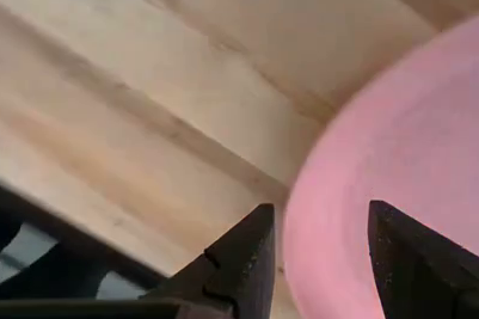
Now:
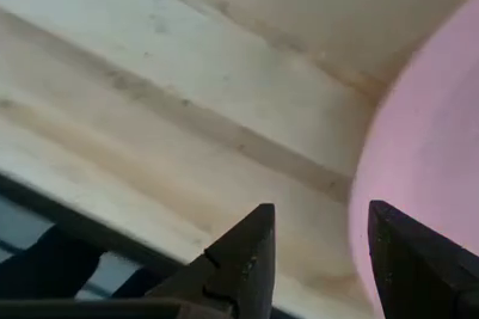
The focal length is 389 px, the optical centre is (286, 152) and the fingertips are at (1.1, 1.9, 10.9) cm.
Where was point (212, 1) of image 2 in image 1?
out of view
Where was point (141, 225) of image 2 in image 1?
[62, 200]
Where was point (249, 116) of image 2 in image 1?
[184, 108]
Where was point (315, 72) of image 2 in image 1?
[257, 78]
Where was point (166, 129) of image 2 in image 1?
[98, 109]
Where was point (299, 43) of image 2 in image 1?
[241, 47]
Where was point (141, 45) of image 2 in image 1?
[80, 23]
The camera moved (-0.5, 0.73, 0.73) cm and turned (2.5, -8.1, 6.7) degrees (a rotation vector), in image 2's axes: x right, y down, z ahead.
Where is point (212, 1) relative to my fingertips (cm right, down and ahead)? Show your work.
Same point in image 1: out of view, so can't triangulate
Estimated depth: about 14.0 cm
Right of the camera = (x - centre x) * depth / focal length = (212 - 286) * 14.0 / 389 = -2.7 cm
Down from the camera = (y - centre y) * depth / focal length = (1 - 152) * 14.0 / 389 = -5.4 cm
Offset = (right, down, depth) - fingertips = (-2.7, -5.4, 14.0) - (1.1, 1.9, 10.9) = (-3.8, -7.3, 3.1) cm
Would the fingertips close on that exact spot? no
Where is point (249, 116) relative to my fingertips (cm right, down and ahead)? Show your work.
Same point in image 1: (184, 108)
Lens distortion: small
Corrected for the turn = (184, 108) rotated by (-2.5, 8.1, -6.7) degrees = (238, 135)
Parallax in y = 135 - 116 = 19 px
Pixels from centre = 135 - 152 = -17 px
Depth = (focal length * move down - pixels from centre * move ahead) / parallax = (389 * 0.73 - (-17) * 0.73) / 19 = (283.97 - (-12.41)) / 19 = 296.38 / 19 = 15.6 cm
Right of the camera = (x - centre x) * depth / focal length = (249 - 286) * 15.6 / 389 = -1.5 cm
Down from the camera = (y - centre y) * depth / focal length = (116 - 152) * 15.6 / 389 = -1.4 cm
Offset = (right, down, depth) - fingertips = (-1.5, -1.4, 15.6) - (1.1, 1.9, 10.9) = (-2.6, -3.3, 4.7) cm
Would the fingertips close on that exact spot? no
